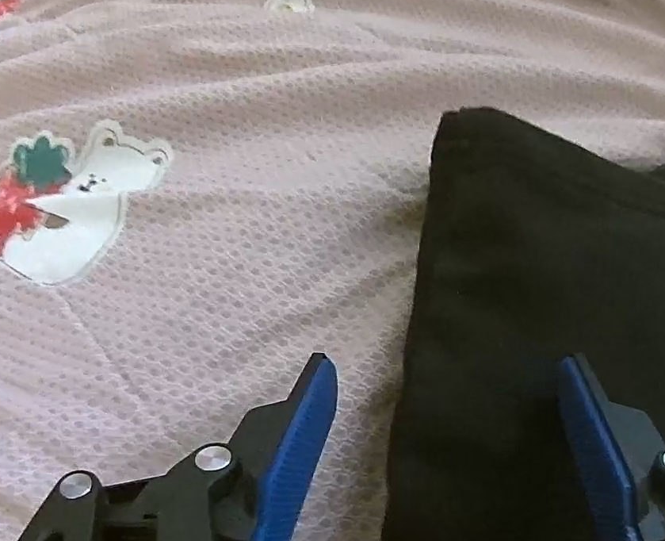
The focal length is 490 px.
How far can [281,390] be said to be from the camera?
14.8 cm

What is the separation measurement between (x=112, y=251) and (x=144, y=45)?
0.14 meters

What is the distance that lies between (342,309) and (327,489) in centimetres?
6.1

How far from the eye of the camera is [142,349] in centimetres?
15.4

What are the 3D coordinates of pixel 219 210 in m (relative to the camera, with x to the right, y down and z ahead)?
(-0.045, -0.023, 0.187)

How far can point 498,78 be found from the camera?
230 mm

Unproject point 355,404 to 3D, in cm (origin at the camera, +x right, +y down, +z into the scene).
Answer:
(0.6, 4.1, 14.6)

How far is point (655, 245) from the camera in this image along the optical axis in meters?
0.14

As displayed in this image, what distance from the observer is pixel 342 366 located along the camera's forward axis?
154 millimetres

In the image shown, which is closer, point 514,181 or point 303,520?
point 303,520

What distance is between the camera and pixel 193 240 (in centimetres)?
17.9

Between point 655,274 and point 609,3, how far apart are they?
0.30 m

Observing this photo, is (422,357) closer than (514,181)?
Yes

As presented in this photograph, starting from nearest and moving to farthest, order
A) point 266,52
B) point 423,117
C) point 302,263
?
point 302,263 → point 423,117 → point 266,52

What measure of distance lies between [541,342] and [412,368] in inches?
1.44

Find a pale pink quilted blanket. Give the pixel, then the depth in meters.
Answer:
(192, 297), 0.166 meters

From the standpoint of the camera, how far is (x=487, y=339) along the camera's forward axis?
127mm

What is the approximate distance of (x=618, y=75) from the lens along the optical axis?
0.774ft
